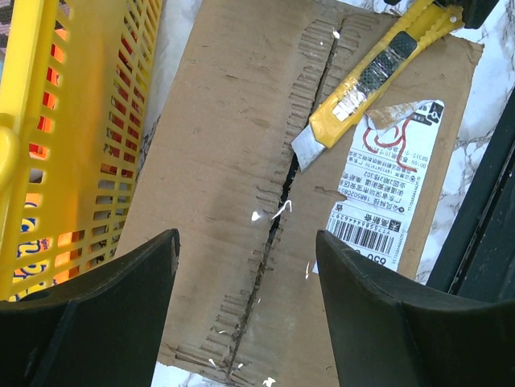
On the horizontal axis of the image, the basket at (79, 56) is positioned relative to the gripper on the left.
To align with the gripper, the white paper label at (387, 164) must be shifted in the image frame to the left.
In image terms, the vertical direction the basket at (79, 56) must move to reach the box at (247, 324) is down.
